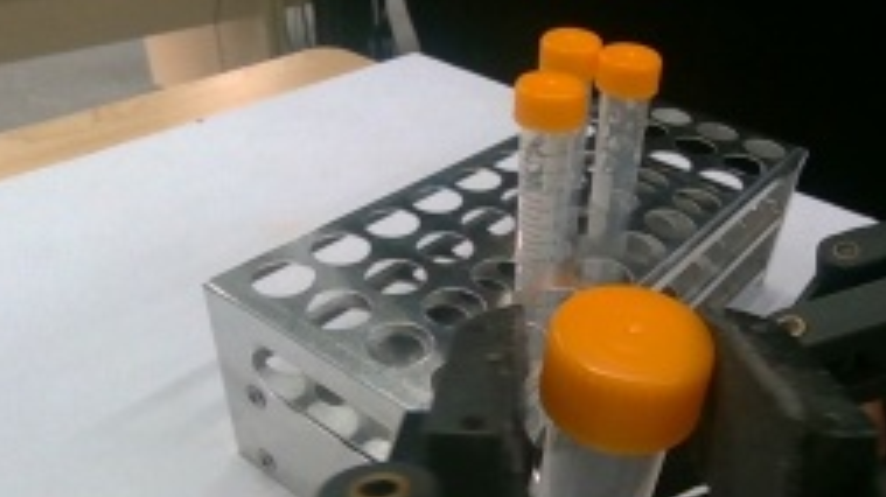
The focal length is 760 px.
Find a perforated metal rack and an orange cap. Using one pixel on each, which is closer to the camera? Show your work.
Perforated metal rack: at (337, 313), depth ≈ 21.8 cm
Orange cap: at (632, 355), depth ≈ 9.7 cm
Depths: 9.7 < 21.8
Closer: orange cap
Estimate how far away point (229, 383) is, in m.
0.244
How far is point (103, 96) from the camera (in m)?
2.033
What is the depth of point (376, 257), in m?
0.239
